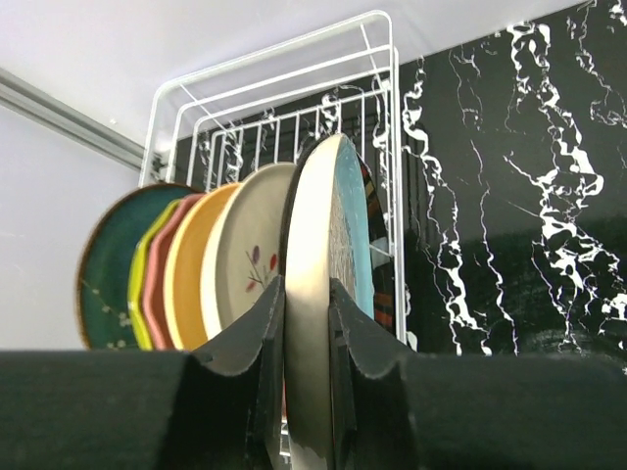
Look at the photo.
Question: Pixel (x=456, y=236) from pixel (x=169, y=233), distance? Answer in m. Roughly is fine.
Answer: 0.28 metres

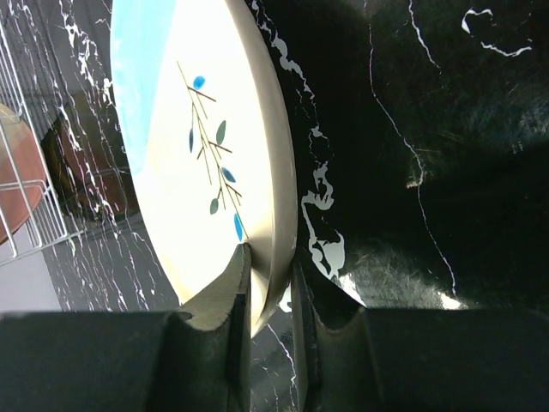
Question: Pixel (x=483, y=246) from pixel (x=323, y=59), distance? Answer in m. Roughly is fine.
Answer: 0.10 metres

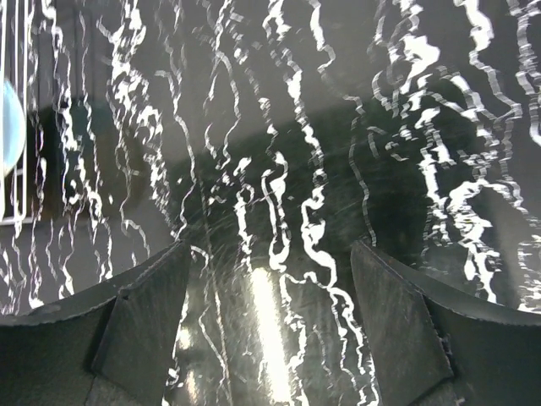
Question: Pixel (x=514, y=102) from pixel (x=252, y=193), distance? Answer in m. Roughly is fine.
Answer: 0.26 metres

